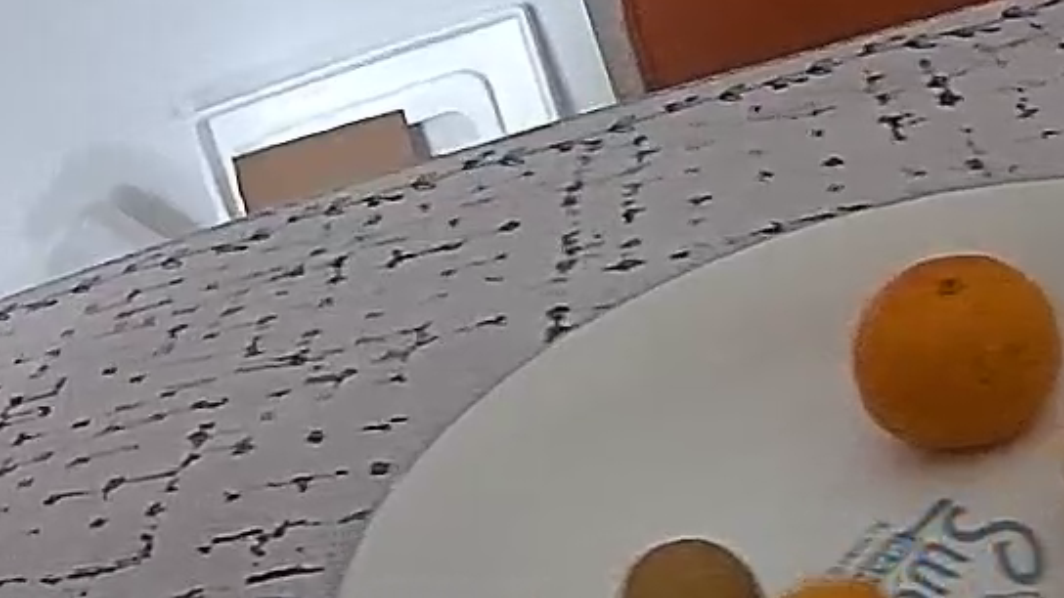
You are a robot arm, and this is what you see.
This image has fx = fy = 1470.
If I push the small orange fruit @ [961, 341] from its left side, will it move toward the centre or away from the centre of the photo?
Away from the centre.
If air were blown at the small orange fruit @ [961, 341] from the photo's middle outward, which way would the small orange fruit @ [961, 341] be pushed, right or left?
Right.
